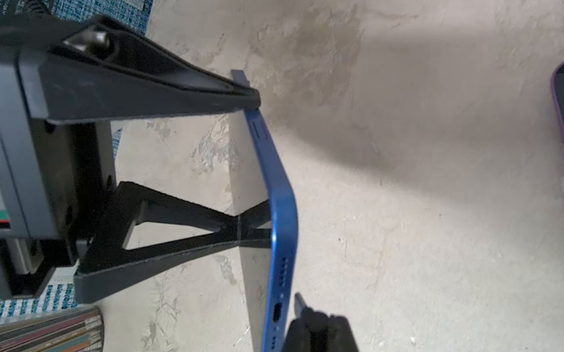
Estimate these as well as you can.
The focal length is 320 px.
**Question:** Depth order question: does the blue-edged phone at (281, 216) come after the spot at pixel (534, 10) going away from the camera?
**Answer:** Nope

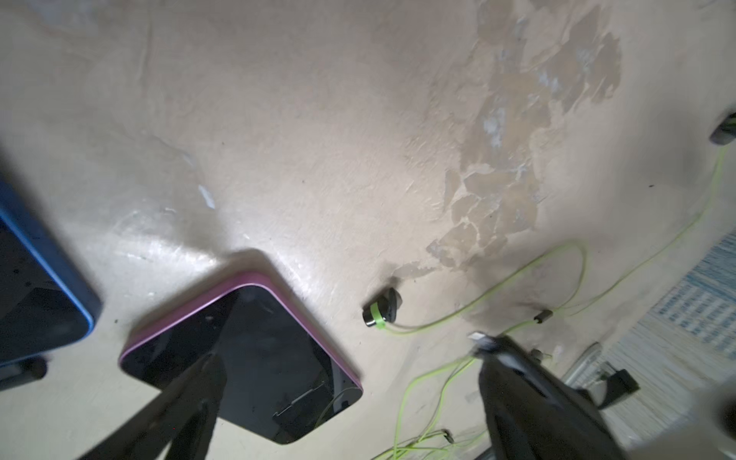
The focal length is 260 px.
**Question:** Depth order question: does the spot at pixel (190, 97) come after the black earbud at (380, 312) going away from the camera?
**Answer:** Nope

